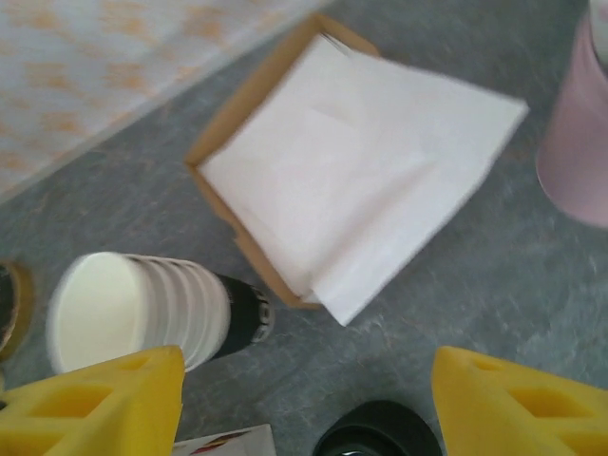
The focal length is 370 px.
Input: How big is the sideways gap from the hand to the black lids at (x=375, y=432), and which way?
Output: 4.7 centimeters to the right, roughly.
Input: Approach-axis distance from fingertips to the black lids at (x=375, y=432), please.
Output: Looks like 9.9 centimeters.
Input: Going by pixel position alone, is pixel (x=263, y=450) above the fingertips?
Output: No.
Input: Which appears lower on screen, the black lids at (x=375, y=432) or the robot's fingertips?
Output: The black lids at (x=375, y=432) is lower in the picture.
